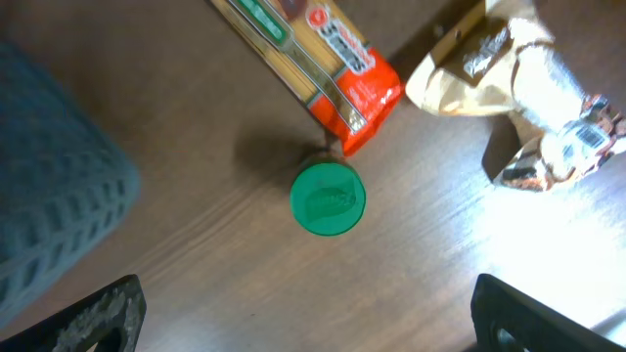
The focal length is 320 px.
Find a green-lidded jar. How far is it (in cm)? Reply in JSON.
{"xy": [329, 198], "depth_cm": 27.1}
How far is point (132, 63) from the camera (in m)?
0.332
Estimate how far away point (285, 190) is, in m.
0.356
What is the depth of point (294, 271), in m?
0.377
